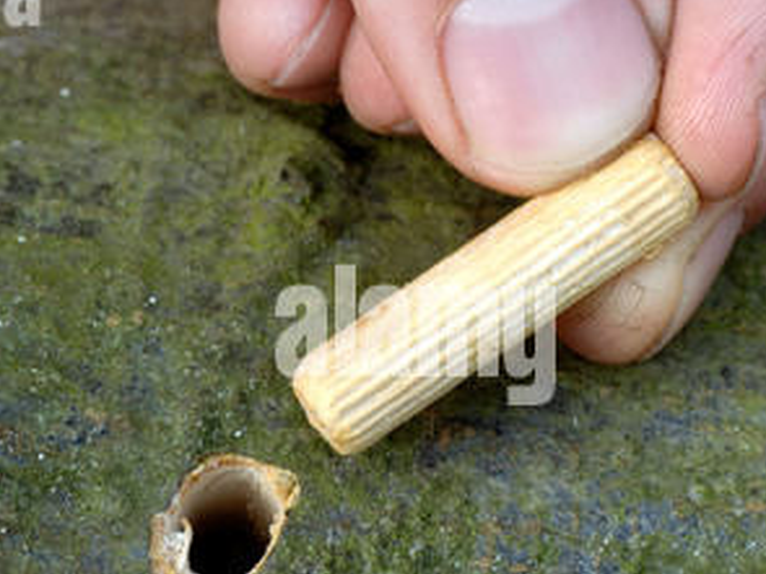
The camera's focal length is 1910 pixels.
depth at the wooden dowel plug: 14 centimetres
the surface at (45,99) camera depth: 16 centimetres
depth reading for the surface at (105,510): 14 centimetres
distance from the surface at (149,201) to the wooden dowel plug at (492,297): 3 centimetres
the surface at (149,201) camera depth: 15 centimetres
the surface at (29,398) distance to camera: 14 centimetres
